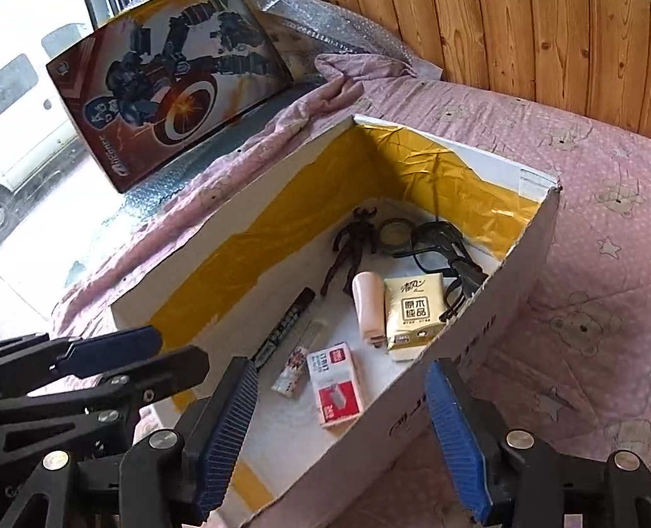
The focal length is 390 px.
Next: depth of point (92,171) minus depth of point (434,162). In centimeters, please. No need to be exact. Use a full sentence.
Relative to the camera, point (92,171) is deeper than point (434,162) by 55cm.
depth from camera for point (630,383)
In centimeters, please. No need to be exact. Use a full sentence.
The picture puts point (630,383) at a depth of 23cm.
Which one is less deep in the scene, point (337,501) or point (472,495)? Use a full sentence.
Measured from the camera, the closer of point (337,501) and point (472,495) is point (472,495).
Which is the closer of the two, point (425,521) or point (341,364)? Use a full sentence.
Point (425,521) and point (341,364) differ in depth, and the closer of them is point (425,521).
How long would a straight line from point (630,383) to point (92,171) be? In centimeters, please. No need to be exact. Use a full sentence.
Point (92,171) lies at a distance from point (630,383) of about 115cm.
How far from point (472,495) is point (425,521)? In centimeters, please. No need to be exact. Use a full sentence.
Point (425,521) and point (472,495) sit about 21cm from each other.
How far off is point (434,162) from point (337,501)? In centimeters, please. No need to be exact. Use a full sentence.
The distance separating point (337,501) and point (434,162) is roughly 29cm.
